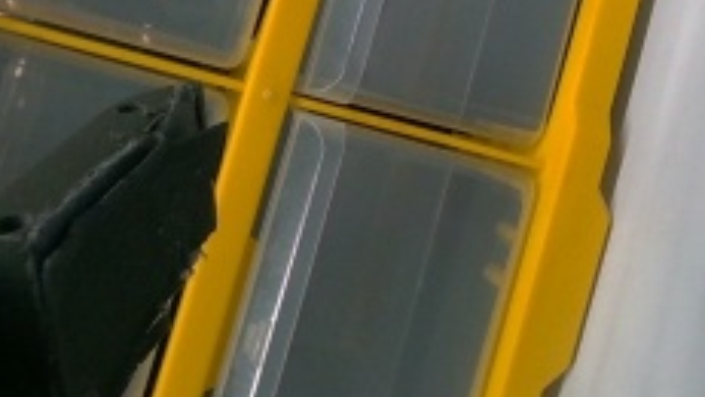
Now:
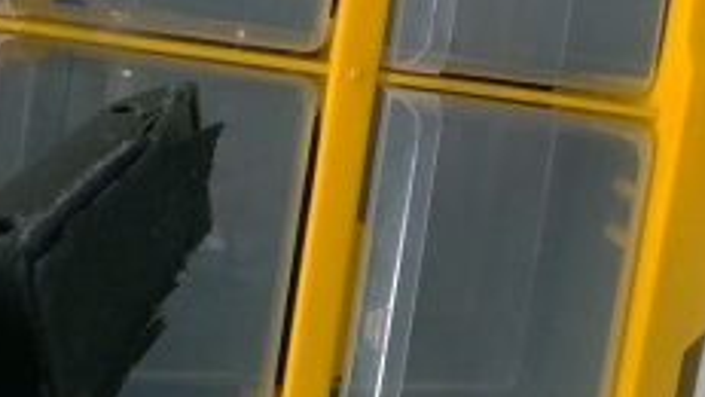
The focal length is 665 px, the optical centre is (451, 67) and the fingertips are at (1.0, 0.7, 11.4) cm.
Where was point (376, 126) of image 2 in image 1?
[282, 146]
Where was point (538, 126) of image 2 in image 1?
[434, 165]
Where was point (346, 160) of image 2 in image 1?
[248, 175]
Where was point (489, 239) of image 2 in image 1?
[376, 267]
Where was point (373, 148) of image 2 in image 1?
[276, 166]
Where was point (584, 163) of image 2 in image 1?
[472, 204]
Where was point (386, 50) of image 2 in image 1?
[300, 76]
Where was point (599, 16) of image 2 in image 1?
[501, 71]
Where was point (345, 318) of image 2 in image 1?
[226, 331]
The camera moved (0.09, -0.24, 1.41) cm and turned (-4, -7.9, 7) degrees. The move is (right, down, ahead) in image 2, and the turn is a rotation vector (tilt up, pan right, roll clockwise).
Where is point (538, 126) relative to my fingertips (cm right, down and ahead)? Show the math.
Same point in image 1: (434, 165)
Lens distortion: small
With the camera's turn undone = (434, 165) rotated by (4, 7.9, -7) degrees = (535, 114)
Parallax in y = 114 - 126 = -12 px
Pixels from centre = 114 - 67 = 47 px
Depth = (focal length × move down - pixels from centre × move ahead) / parallax = (665 × (-0.24) - 47 × 1.41) / (-12) = (-159.6 - 66.27) / (-12) = -225.87 / (-12) = 18.8 cm
Right of the camera = (x - centre x) × depth / focal length = (538 - 451) × 18.8 / 665 = 2.5 cm
Down from the camera = (y - centre y) × depth / focal length = (126 - 67) × 18.8 / 665 = 1.7 cm
From the fingertips = (right, down, depth) - fingertips = (2.5, 1.7, 18.8) - (1.0, 0.7, 11.4) = (1.5, 1.0, 7.4) cm
Between the fingers? no
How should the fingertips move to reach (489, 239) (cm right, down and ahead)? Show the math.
Same point in image 1: (376, 267)
Lens distortion: small
With the camera's turn undone = (376, 267) rotated by (4, 7.9, -7) degrees = (490, 219)
Parallax in y = 219 - 239 = -20 px
Pixels from centre = 219 - 67 = 152 px
Depth = (focal length × move down - pixels from centre × move ahead) / parallax = (665 × (-0.24) - 152 × 1.41) / (-20) = (-159.6 - 214.32) / (-20) = -373.92 / (-20) = 18.7 cm
Right of the camera = (x - centre x) × depth / focal length = (489 - 451) × 18.7 / 665 = 1.1 cm
Down from the camera = (y - centre y) × depth / focal length = (239 - 67) × 18.7 / 665 = 4.8 cm
From the fingertips = (right, down, depth) - fingertips = (1.1, 4.8, 18.7) - (1.0, 0.7, 11.4) = (0.1, 4.1, 7.3) cm
Between the fingers? no
